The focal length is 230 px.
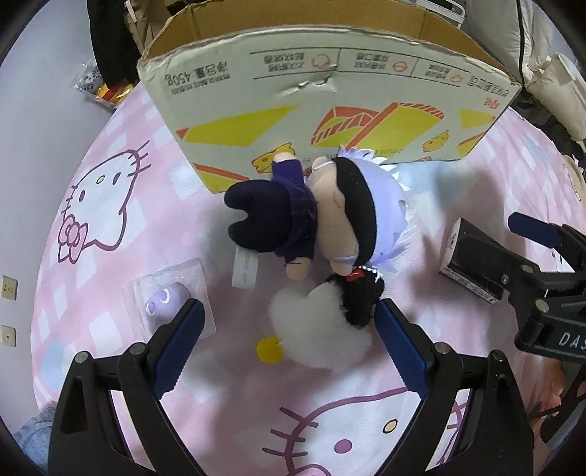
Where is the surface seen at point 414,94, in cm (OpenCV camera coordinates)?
(6.8, -7.9, 9.1)

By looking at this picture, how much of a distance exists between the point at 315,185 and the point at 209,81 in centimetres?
7.5

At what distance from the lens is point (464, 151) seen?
15.3 cm

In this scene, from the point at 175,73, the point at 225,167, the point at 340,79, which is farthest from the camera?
the point at 225,167

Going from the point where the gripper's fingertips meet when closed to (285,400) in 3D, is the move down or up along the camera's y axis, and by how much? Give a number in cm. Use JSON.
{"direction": "down", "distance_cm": 6.9}

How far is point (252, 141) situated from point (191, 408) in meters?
0.18

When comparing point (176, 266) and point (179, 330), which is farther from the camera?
point (176, 266)

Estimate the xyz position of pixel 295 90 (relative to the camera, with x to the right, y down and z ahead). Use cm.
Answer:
(0.2, -6.6, 8.5)

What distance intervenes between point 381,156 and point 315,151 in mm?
55

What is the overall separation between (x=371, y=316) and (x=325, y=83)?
122 millimetres

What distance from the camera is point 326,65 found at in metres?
0.07

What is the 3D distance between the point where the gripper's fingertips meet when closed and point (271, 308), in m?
0.01

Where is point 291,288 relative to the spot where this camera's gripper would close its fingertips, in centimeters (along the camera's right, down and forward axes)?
(0.1, -0.3, 0.9)

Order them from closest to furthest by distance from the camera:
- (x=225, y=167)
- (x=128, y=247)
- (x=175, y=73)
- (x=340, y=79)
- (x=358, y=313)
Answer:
(x=175, y=73)
(x=340, y=79)
(x=358, y=313)
(x=225, y=167)
(x=128, y=247)

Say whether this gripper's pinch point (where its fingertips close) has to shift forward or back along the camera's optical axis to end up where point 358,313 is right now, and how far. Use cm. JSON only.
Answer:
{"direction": "back", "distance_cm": 2.2}

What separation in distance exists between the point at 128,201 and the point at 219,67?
159mm

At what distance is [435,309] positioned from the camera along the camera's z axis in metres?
0.13

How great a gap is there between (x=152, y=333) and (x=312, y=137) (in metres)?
0.17

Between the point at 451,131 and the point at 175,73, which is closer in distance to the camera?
the point at 175,73

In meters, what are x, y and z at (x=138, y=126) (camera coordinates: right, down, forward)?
(-0.182, -0.135, 0.204)

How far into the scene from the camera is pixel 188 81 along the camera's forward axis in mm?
67

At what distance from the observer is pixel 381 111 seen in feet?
0.34

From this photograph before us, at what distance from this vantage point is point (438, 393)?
1.79 inches

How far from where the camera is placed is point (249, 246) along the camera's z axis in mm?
112

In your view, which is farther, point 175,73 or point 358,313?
point 358,313

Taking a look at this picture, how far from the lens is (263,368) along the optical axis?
0.12 meters

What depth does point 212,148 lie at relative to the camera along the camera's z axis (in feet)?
0.36
